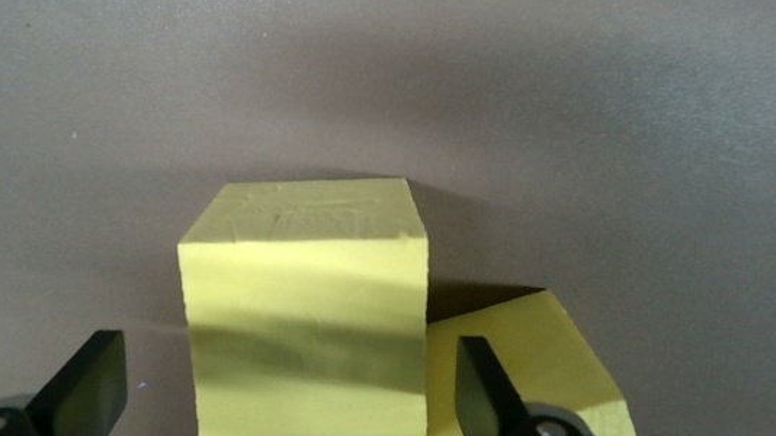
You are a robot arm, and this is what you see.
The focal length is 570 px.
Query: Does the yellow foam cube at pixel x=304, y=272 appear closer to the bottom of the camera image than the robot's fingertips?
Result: no
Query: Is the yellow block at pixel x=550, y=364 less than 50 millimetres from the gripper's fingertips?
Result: no
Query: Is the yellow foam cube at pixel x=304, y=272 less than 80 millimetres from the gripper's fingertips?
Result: yes
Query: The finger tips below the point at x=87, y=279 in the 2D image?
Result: yes
